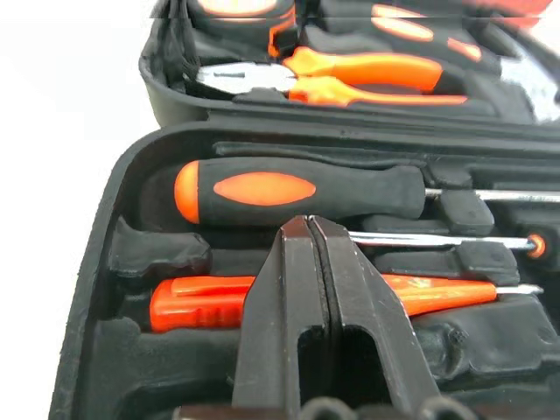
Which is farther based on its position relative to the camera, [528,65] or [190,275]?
[528,65]

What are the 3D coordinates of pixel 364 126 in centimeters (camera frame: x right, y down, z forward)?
(3.3, -3.4, 13.6)

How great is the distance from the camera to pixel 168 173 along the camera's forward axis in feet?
0.400

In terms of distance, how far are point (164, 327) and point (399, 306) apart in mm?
59

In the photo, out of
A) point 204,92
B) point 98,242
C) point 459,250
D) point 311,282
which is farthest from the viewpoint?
point 204,92

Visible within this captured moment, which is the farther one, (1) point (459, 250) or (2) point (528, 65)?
(2) point (528, 65)

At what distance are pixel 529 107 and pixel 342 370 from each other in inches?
7.32

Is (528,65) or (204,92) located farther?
(528,65)

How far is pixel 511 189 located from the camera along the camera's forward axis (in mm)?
147

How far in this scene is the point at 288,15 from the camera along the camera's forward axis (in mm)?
173

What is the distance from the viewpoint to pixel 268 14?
0.170 meters

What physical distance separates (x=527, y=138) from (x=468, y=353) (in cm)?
10.6

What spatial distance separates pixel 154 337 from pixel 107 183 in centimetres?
4.8

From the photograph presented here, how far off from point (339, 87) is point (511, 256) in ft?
0.316

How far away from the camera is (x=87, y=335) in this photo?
0.079 m

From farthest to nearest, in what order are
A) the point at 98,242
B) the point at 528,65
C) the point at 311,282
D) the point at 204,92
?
the point at 528,65 → the point at 204,92 → the point at 98,242 → the point at 311,282

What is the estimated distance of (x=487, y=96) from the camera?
0.175 meters

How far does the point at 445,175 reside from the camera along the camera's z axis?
13.5 centimetres

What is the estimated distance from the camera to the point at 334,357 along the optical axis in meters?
0.060

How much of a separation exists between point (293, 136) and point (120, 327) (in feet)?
0.272

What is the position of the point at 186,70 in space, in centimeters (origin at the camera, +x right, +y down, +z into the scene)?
(-3.9, -5.9, 14.3)

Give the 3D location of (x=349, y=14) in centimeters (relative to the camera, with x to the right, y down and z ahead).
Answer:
(3.9, -11.2, 19.4)

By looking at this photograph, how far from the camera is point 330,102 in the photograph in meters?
0.150
